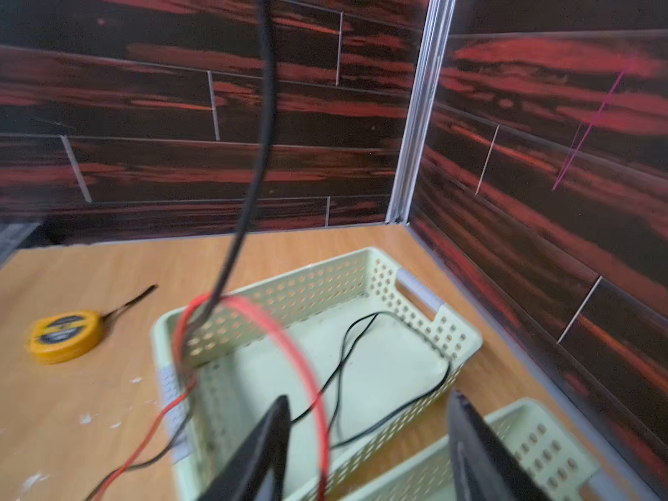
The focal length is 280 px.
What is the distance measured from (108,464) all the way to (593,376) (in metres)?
0.529

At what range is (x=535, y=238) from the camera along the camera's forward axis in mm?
375

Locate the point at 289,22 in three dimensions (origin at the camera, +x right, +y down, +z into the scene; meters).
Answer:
(-0.075, -0.371, 0.494)

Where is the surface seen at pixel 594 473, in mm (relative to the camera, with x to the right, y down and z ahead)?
(210, 169, 204)

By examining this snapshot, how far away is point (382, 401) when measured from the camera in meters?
0.326

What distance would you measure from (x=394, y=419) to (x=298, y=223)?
0.528 m

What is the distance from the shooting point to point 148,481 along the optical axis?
0.882ft

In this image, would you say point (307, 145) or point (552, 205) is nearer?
point (552, 205)

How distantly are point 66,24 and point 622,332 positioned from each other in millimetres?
819

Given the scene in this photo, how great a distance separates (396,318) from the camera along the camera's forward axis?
0.416 metres

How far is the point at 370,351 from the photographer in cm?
37.9

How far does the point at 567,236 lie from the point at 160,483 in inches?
19.79

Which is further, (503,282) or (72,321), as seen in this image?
(503,282)

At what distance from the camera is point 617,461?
29.1cm

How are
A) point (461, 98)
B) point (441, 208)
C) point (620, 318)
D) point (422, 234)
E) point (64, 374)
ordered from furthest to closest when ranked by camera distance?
1. point (422, 234)
2. point (441, 208)
3. point (461, 98)
4. point (64, 374)
5. point (620, 318)

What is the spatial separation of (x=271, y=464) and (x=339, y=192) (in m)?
0.643

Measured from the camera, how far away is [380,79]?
0.577 metres

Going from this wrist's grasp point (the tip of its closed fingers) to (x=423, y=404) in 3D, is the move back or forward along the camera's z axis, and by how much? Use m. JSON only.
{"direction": "forward", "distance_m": 0.184}

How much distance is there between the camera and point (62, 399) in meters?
0.325

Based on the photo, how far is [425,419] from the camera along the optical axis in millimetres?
313

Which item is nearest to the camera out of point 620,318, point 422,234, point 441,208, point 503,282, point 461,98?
point 620,318

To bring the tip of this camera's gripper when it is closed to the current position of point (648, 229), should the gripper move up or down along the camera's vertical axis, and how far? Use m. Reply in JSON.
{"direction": "up", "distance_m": 0.070}

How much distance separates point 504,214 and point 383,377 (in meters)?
0.304

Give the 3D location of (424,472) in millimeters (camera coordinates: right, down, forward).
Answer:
(73, 166, 218)

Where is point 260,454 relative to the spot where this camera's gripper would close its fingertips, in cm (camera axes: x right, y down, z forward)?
(-2.7, -0.3, -2.3)

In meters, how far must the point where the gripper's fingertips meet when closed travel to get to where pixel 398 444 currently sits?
0.250
